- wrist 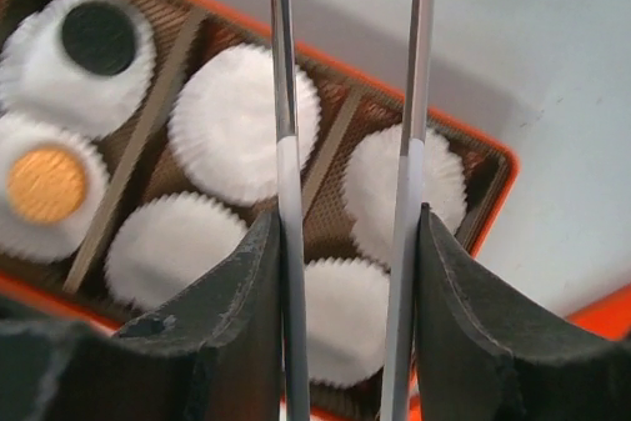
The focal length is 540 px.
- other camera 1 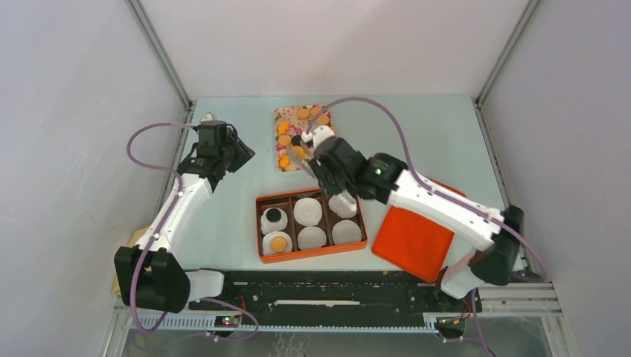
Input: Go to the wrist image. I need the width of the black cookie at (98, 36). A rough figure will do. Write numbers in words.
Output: forty-five millimetres
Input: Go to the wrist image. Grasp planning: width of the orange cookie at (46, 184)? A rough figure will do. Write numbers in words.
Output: fifty millimetres
